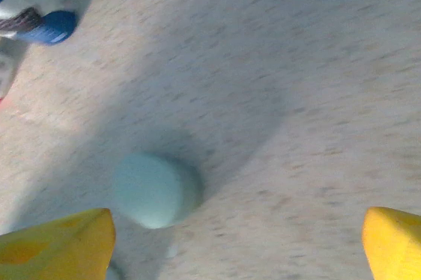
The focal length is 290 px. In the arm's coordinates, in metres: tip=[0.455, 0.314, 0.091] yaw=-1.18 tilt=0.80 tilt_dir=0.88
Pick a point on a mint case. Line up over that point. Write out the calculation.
Mint case: at (154, 190)
Going straight down, the gripper lands at: (298, 205)
Error right in the picture ~ -0.080 m
Error up in the picture ~ 0.009 m
Picture right, in the arm's axes = (cos(yaw), sin(yaw)) = (cos(-1.18), sin(-1.18)) = (0.381, -0.925)
Picture up, in the arm's axes = (-sin(yaw), cos(yaw)) = (0.925, 0.381)
Move = error right * picture right + error up * picture up = -0.080 * (0.381, -0.925) + 0.009 * (0.925, 0.381) = (-0.022, 0.077) m
Goal = tip + move = (0.455, 0.314) + (-0.022, 0.077) = (0.433, 0.391) m
Distance to move = sqrt((-0.022)**2 + 0.077**2) = 0.080 m
Lined up before moving (within 0.02 m)? 0.080 >= 0.02, so no
